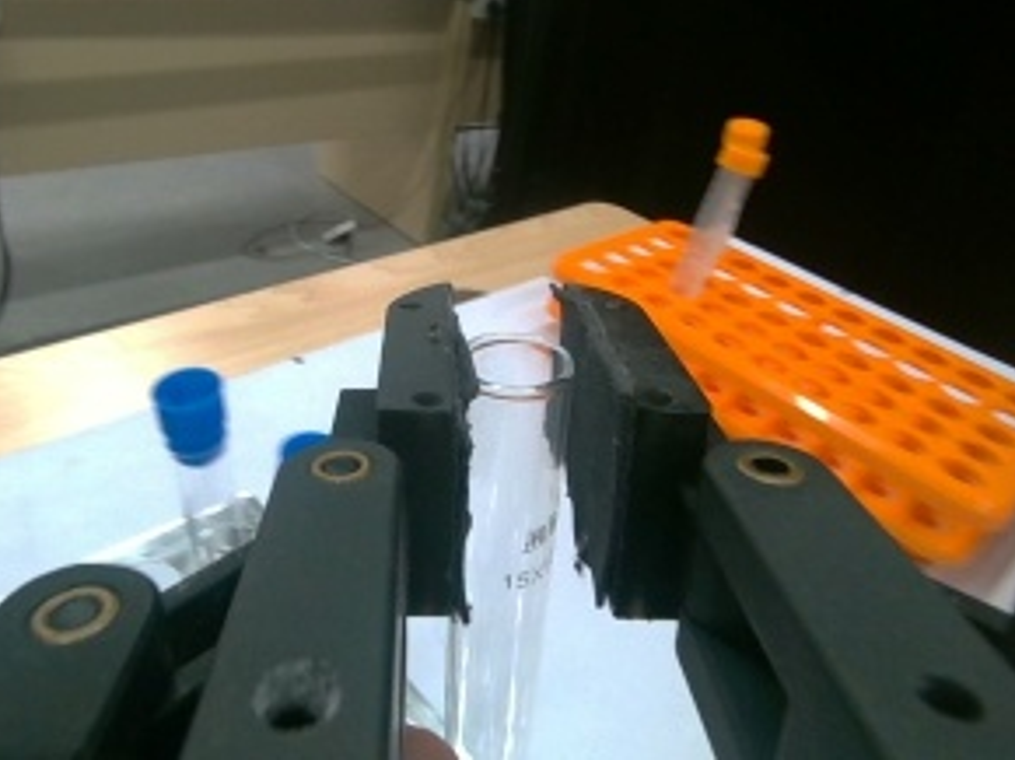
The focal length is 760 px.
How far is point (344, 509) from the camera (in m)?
0.067
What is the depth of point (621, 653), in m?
0.276
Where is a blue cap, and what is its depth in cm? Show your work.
Position in the image: (190, 390)
Opposite edges: (185, 369), (194, 463)
Size in pixels = sqrt((194 - 185)**2 + (463 - 369)**2) = 94 px
Physical size ~ 2.2 cm
Distance = focal length * physical size / size in pixels = 760 * 2.2 / 94 = 17.8 cm
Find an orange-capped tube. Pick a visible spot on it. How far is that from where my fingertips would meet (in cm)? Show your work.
Where the fingertips would meet: at (499, 382), depth ~ 11.2 cm
Orange-capped tube: at (743, 159), depth ~ 38.0 cm
Forward = object depth - fingertip depth = 38.0 - 11.2 = 26.8 cm
Right of the fingertips ~ 14.9 cm
Down from the fingertips ~ -9.6 cm
Total distance = sqrt(forward**2 + right**2 + down**2) = sqrt(26.8**2 + 14.9**2 + (-9.6)**2) = 32.1 cm
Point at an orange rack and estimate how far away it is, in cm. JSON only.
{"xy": [939, 436], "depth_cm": 33.9}
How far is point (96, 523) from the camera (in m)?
0.296
